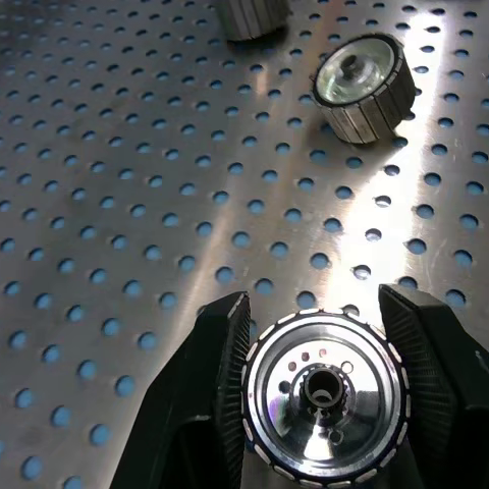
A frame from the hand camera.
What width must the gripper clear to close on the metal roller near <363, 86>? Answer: 0.04 meters.
